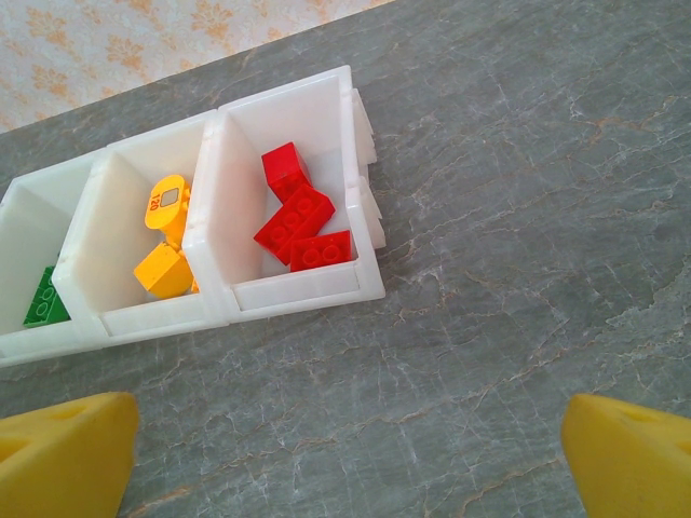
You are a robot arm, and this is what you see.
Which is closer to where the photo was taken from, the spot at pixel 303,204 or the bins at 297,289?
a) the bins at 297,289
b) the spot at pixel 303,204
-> a
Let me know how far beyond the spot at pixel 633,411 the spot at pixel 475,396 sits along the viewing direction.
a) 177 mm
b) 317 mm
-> a
